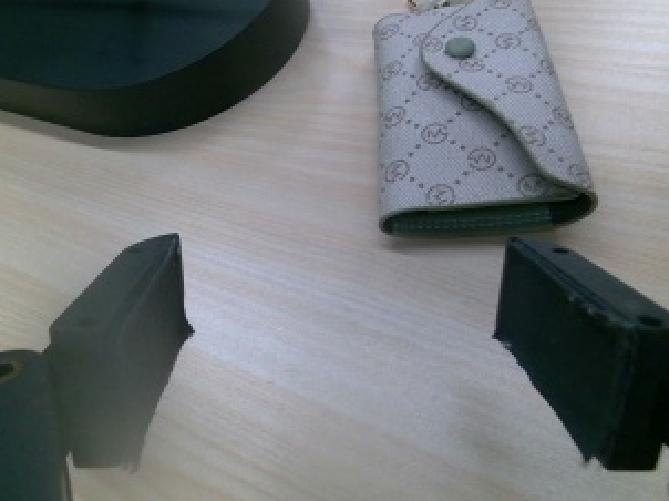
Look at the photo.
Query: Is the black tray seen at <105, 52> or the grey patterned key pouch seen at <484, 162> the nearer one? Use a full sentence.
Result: Looking at the black tray seen at <105, 52> and the grey patterned key pouch seen at <484, 162>, the camera sits closer to the grey patterned key pouch.
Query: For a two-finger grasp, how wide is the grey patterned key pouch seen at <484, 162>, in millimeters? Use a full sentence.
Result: Edge to edge, the grey patterned key pouch seen at <484, 162> spans 61 mm.
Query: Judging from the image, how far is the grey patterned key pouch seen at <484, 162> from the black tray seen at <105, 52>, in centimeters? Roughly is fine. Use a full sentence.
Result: A straight line from the grey patterned key pouch seen at <484, 162> to the black tray seen at <105, 52> would be 22 cm long.
